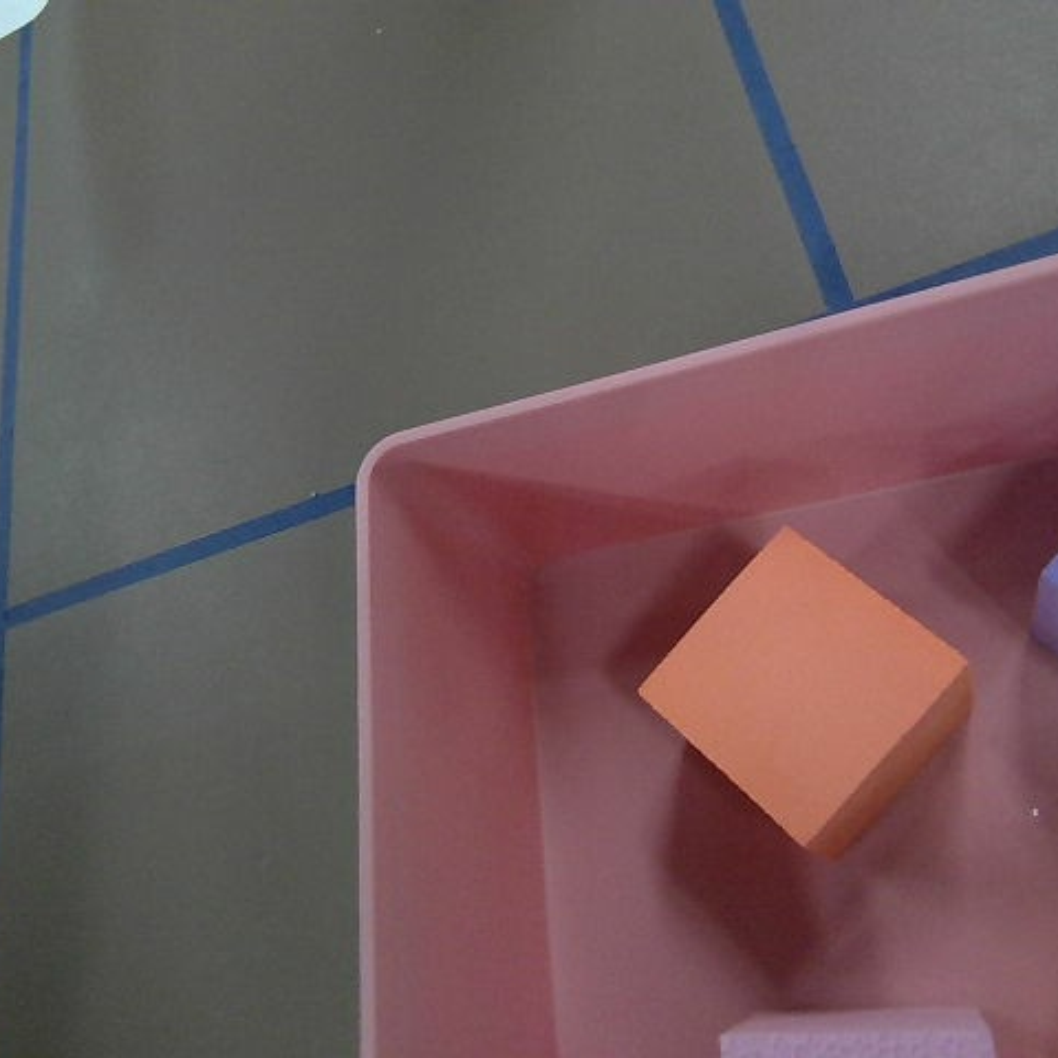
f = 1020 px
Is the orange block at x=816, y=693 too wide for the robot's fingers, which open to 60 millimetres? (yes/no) yes
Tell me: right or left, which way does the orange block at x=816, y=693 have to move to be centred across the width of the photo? left
